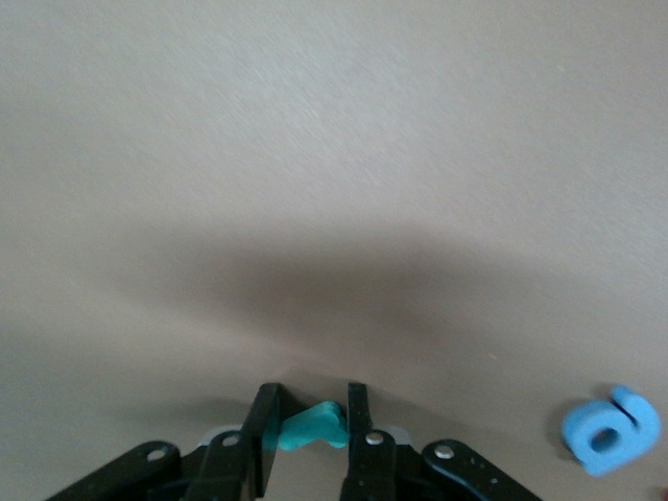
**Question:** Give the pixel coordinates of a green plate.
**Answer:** I can't spot any green plate.

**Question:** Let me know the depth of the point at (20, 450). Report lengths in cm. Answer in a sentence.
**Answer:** It's about 15.9 cm away.

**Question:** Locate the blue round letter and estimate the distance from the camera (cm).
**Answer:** (611, 429), 15.5 cm

